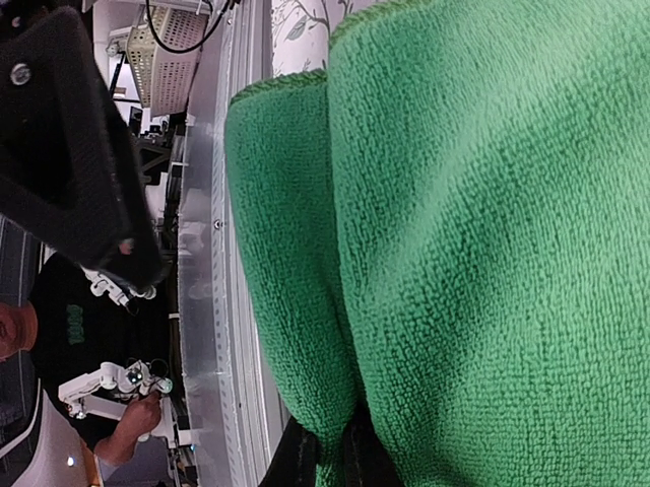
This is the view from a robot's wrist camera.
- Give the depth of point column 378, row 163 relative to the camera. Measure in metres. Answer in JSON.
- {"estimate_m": 0.069}
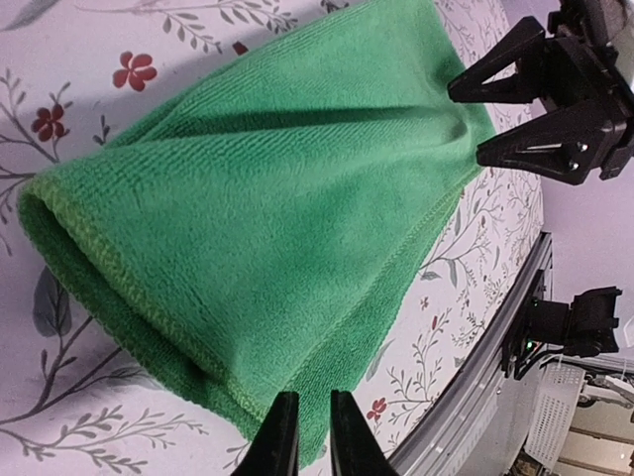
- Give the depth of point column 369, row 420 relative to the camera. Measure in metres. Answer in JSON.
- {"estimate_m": 0.196}
